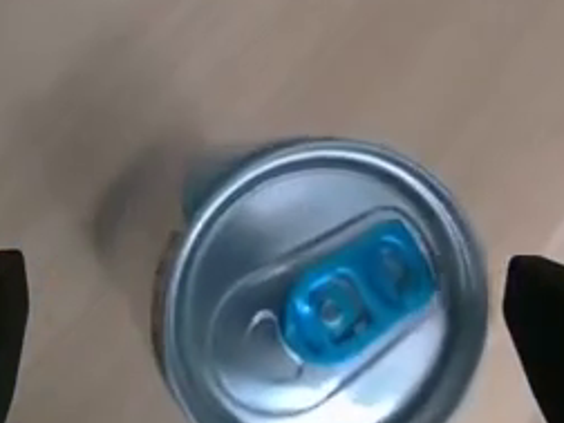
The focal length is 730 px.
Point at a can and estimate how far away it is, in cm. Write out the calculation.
Pixel: (323, 298)
Endpoints: (155, 312), (486, 312)
Size in the image = 486 − 155 = 331 px
True size ≈ 5.4 cm
Depth = focal length × true size ÷ size in the image = 730 × 5.4 ÷ 331 = 11.9 cm
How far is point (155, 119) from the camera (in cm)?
23.9
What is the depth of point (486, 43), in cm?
26.6
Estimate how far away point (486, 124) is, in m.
0.266
